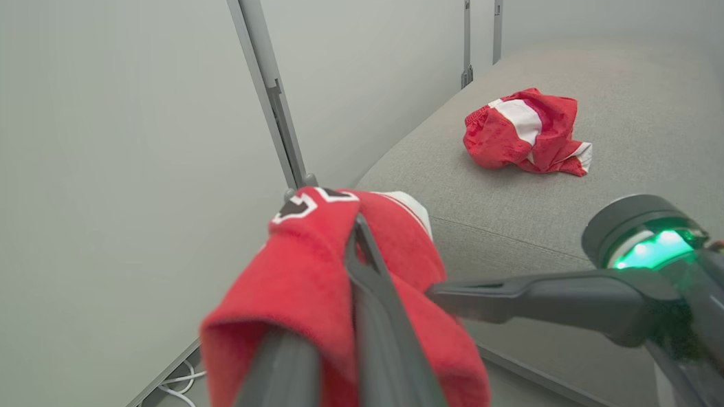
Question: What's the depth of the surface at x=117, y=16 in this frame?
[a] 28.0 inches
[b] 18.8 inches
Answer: b

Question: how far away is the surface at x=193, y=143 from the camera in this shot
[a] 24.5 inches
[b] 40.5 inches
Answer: a

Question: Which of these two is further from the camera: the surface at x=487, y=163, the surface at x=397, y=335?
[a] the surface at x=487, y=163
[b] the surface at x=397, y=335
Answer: a

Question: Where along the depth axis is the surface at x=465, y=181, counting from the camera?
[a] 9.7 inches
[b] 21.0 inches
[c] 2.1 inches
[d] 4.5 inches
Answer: b

